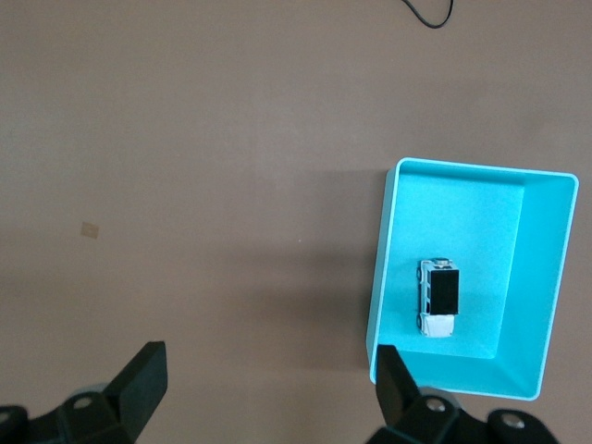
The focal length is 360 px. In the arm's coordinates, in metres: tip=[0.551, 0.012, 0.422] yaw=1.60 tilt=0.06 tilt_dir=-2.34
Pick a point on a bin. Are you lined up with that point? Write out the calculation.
Bin: pixel (381, 267)
Spot straight below the gripper: (300, 241)
Error right in the image ~ 0.119 m
Error up in the image ~ -0.031 m
Image right, in the arm's axes = (cos(yaw), sin(yaw)) = (cos(1.60), sin(1.60)) = (-0.029, 1.000)
Image up, in the arm's axes = (-sin(yaw), cos(yaw)) = (-1.000, -0.029)
Move = error right * image right + error up * image up = 0.119 * (-0.029, 1.000) + (-0.031) * (-1.000, -0.029) = (0.028, 0.120) m
New position = tip + move = (0.551, 0.012) + (0.028, 0.120) = (0.579, 0.132) m
Length of the move = sqrt(0.028**2 + 0.120**2) = 0.123 m
Lined up (within 0.02 m)? 0.123 >= 0.02, so no
